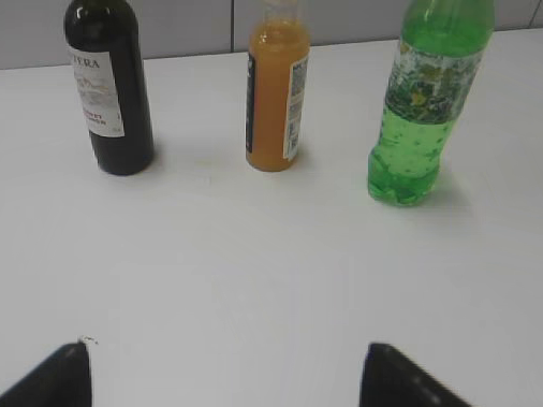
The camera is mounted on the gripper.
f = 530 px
Query: in gripper-cam coordinates, is the bottle @ (445,32) an up move or a down move?
Result: up
Query: How far is the bottle @ (445,32) beyond where the jaws currently end, along the gripper axis? Answer in m. Just the number.
Result: 0.269
Query: Do I correct left or right to get aligned with the bottle @ (445,32)?
Result: right
